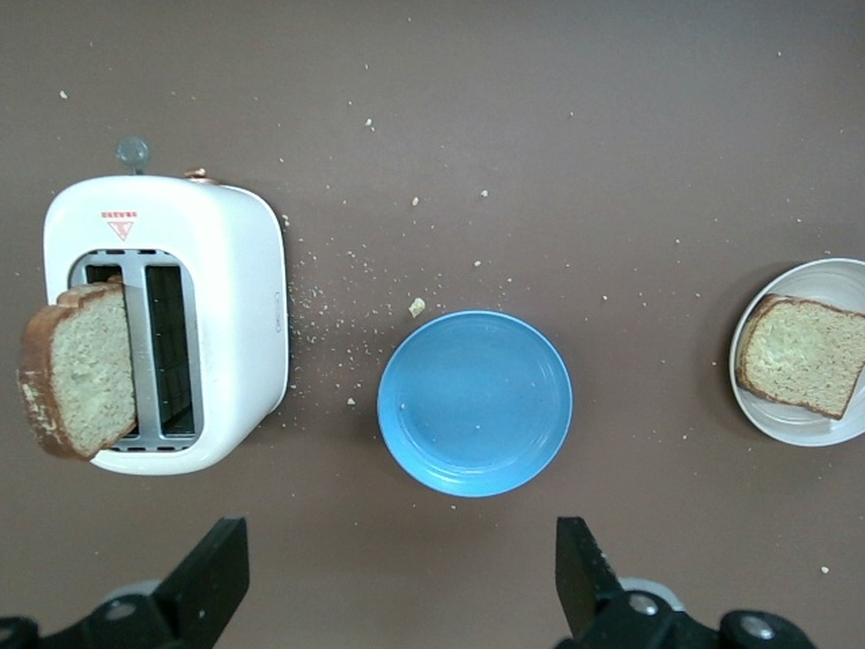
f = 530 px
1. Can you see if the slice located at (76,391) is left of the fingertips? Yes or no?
yes
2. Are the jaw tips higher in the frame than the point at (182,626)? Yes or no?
Yes.
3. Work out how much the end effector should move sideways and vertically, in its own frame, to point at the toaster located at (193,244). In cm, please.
Shift 15.8 centimetres left and 10.4 centimetres up.
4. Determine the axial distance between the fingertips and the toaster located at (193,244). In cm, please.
Around 20.5 centimetres forward.
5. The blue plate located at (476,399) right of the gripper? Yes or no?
yes
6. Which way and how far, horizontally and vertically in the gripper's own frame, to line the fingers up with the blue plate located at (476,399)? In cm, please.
Shift 5.1 centimetres right and 4.4 centimetres down.
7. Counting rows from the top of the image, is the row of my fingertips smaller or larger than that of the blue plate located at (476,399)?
The row number is larger for the fingertips.
